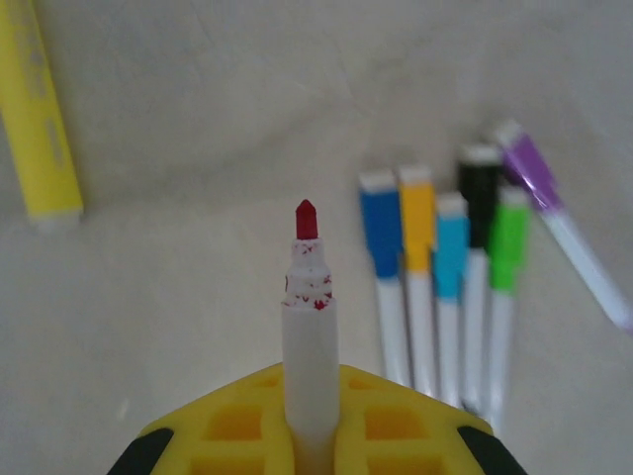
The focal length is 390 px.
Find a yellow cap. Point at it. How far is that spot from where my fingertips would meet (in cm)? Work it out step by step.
Where the fingertips would meet: pixel (314, 385), depth ≈ 9.3 cm
Yellow cap: pixel (416, 193), depth ≈ 14.1 cm
Ahead = object depth − fingertip depth = 14.1 − 9.3 = 4.8 cm
Right of the fingertips ≈ 3.8 cm
Down from the fingertips ≈ -5.2 cm
Total distance = √(ahead² + right² + down²) = √(4.8² + 3.8² + (-5.2)²) = 8.0 cm
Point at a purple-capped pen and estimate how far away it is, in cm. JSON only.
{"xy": [526, 168], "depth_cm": 14.4}
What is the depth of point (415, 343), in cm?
16.0
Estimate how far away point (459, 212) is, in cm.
14.6
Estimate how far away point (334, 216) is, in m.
0.149
